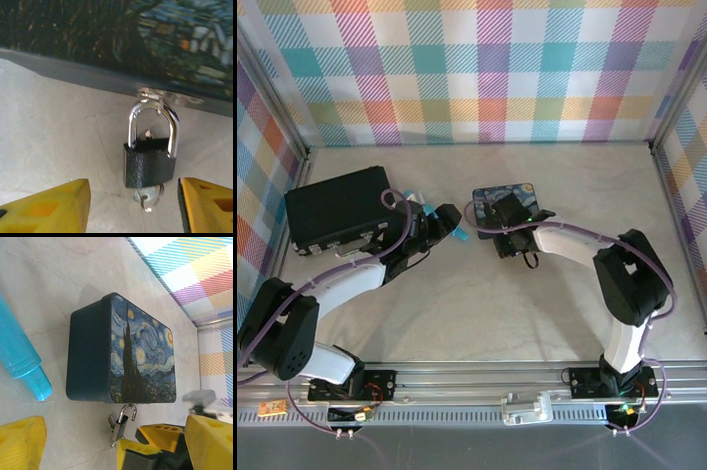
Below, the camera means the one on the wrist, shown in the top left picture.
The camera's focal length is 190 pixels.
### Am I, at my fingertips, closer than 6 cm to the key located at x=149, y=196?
yes

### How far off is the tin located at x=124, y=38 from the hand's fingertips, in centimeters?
6.9 cm

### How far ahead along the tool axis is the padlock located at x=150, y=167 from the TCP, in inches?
0.6 in

